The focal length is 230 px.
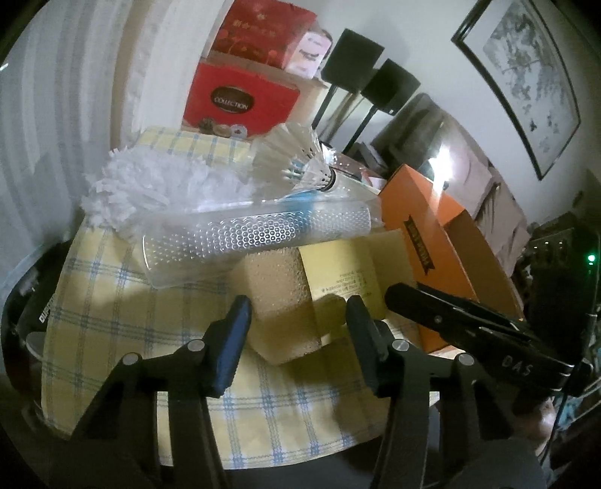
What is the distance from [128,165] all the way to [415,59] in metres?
1.248

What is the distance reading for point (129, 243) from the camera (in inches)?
6.51

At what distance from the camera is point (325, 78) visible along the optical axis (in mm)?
651

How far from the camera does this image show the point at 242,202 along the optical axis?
176 millimetres

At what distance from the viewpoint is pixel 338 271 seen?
5.09 inches

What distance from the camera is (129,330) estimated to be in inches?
5.00

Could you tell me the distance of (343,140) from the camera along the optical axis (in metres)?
1.120

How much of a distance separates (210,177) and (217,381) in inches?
6.12

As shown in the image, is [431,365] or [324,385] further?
[324,385]

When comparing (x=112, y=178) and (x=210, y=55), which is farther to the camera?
(x=210, y=55)

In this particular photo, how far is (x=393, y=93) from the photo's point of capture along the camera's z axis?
73.6cm

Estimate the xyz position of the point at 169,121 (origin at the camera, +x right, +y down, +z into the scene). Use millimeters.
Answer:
(-272, -254, 384)

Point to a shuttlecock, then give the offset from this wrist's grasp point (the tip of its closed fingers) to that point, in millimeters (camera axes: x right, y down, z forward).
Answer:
(296, 158), offset (-2, -97, 35)

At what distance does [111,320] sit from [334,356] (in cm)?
18.7

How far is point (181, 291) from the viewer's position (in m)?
0.166

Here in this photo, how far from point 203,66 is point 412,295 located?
2.021ft

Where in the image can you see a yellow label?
(346, 278)

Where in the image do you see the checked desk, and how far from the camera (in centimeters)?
(112,312), 12.7 centimeters

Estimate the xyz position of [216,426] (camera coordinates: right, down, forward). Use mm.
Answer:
(-56, 123, 112)

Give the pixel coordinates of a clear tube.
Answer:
(259, 233)

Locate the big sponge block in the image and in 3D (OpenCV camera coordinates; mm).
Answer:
(280, 301), at (-9, 29, 114)

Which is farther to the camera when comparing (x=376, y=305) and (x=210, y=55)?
(x=210, y=55)
